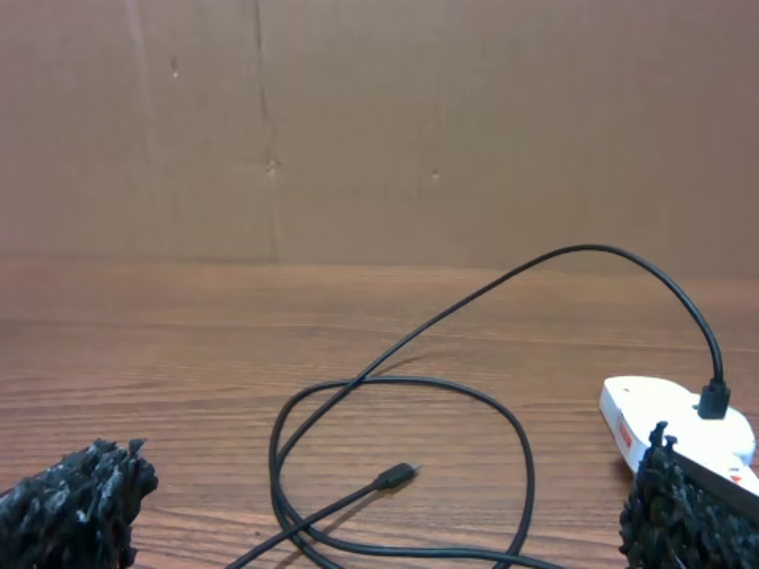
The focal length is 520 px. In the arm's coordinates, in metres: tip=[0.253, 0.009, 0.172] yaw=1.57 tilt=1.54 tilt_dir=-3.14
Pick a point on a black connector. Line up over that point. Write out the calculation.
Black connector: at (715, 397)
Spot straight below the gripper: below the picture
Error right in the picture ≈ 0.184 m
Error up in the picture ≈ 0.163 m
Picture right, in the arm's axes = (cos(yaw), sin(yaw)) = (cos(1.57), sin(1.57)) = (0.001, 1.000)
Picture up, in the arm's axes = (-sin(yaw), cos(yaw)) = (-1.000, 0.001)
Move = error right × picture right + error up × picture up = 0.184 × (0.001, 1.000) + 0.163 × (-1.000, 0.001) = (-0.163, 0.184) m
Target = tip + move = (0.253, 0.009) + (-0.163, 0.184) = (0.090, 0.193) m
Length of the move = √((-0.163)² + 0.184²) = 0.246 m
Lined up to begin with (within 0.02 m)? 0.246 ≥ 0.02, so no
